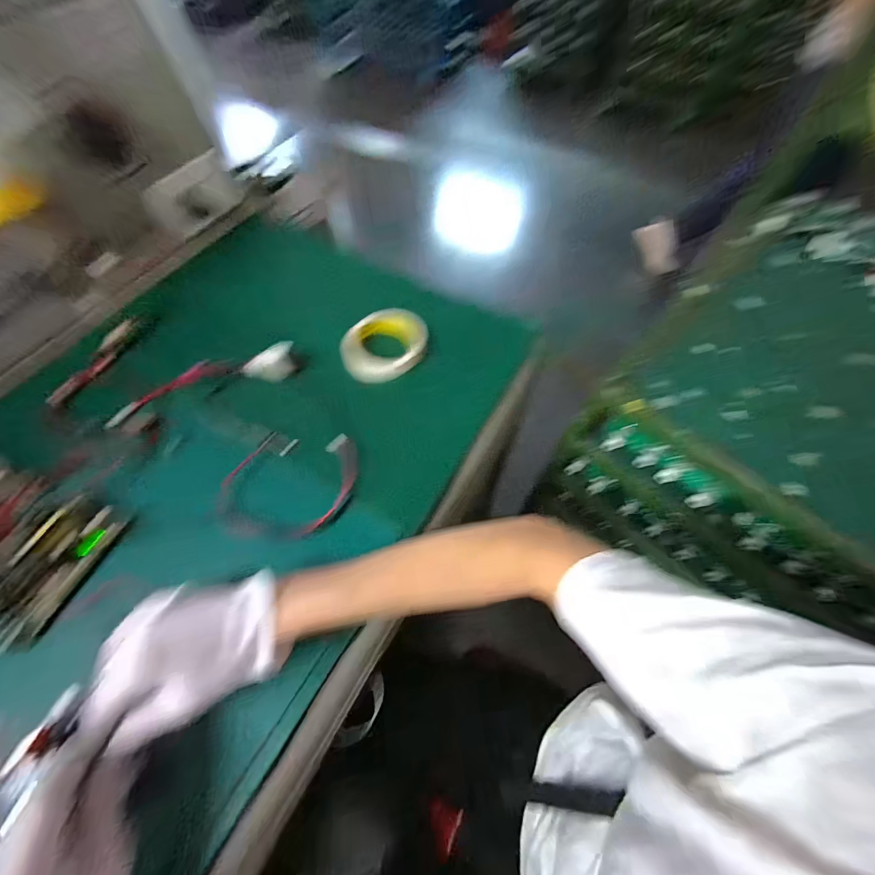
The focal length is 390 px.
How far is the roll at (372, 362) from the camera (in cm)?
49.6
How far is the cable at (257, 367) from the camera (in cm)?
47.2
